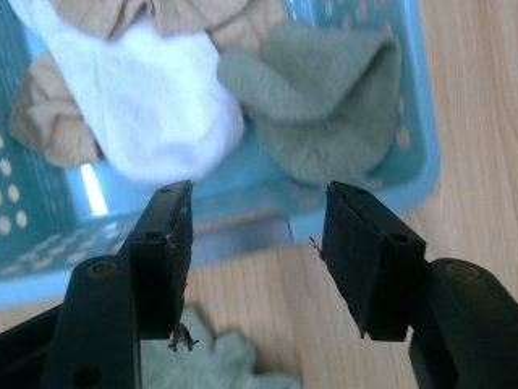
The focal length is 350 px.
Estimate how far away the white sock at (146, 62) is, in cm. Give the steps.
Physical span ≈ 7.4 cm
Opposite edges: (79, 105), (196, 32)
Span in the image = √((196 - 79)² + (105 - 32)²) = 138 px
Depth = focal length · physical span / span in the image = 350 · 7.4 / 138 = 18.8 cm
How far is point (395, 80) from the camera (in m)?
0.147
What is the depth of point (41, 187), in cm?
21.3
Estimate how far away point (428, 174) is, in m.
0.143
